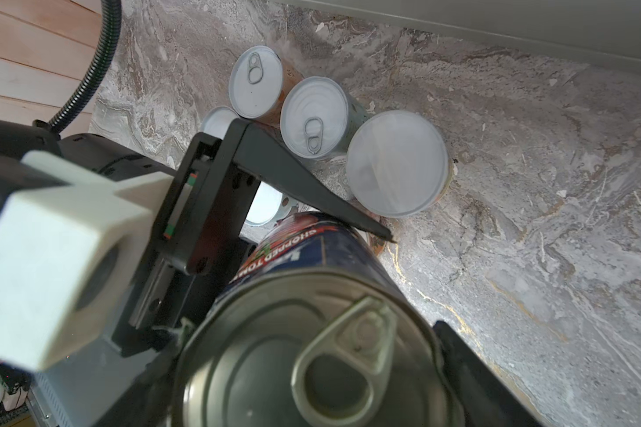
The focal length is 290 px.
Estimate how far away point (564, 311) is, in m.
0.233
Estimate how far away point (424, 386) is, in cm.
7.1
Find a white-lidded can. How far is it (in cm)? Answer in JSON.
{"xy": [322, 116], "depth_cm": 28.1}
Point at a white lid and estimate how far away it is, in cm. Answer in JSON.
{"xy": [398, 168], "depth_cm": 21.8}
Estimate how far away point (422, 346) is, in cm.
7.2
